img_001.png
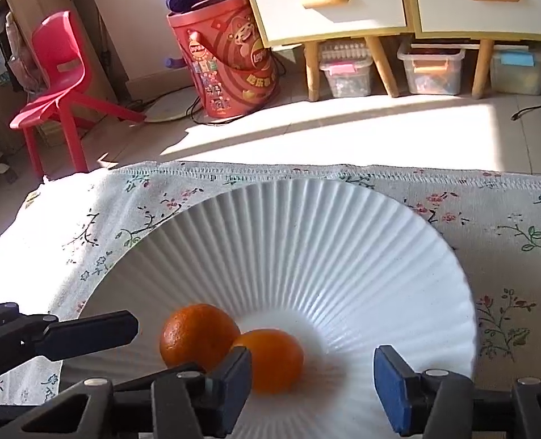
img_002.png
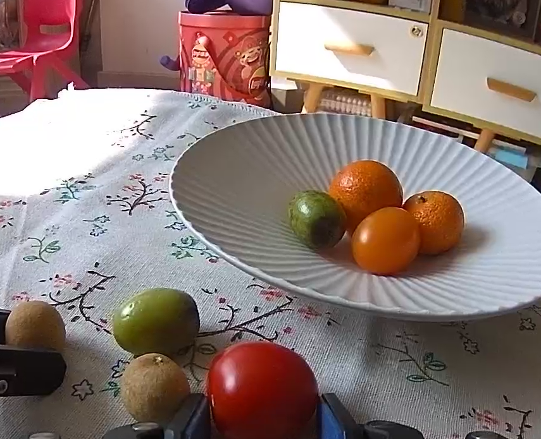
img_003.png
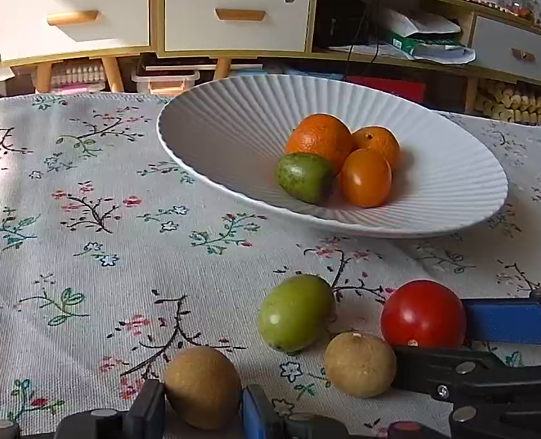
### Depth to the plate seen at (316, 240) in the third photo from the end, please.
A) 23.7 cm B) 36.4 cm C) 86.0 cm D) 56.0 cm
A

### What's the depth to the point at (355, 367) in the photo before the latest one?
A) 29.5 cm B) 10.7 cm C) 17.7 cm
C

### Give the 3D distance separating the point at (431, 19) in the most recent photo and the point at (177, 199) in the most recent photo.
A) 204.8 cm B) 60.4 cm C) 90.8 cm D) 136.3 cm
D

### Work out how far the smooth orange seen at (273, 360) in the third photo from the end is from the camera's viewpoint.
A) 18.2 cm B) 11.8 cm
A

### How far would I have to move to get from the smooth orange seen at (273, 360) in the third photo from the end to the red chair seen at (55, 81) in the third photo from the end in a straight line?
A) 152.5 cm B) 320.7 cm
A

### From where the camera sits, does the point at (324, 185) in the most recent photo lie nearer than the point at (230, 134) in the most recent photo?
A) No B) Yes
B

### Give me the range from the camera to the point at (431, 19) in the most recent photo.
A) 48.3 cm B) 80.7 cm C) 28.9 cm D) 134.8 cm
D

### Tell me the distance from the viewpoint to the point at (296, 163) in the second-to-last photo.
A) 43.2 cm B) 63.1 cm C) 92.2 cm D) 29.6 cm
D

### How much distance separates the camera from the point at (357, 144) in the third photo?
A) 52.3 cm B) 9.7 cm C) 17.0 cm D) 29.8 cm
D

